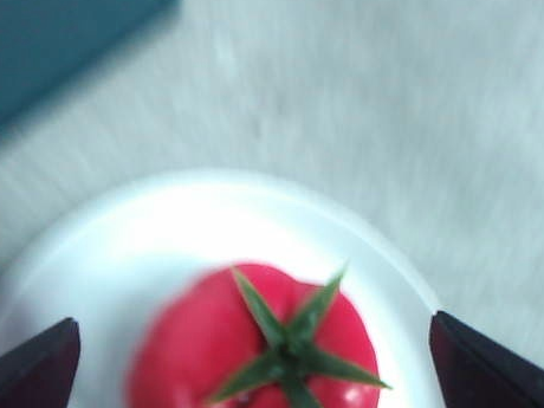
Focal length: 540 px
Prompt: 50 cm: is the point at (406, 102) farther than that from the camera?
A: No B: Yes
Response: A: No

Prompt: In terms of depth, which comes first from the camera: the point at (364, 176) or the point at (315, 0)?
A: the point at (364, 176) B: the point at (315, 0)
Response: A: the point at (364, 176)

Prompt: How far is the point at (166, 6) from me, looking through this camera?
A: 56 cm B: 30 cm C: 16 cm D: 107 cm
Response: B: 30 cm

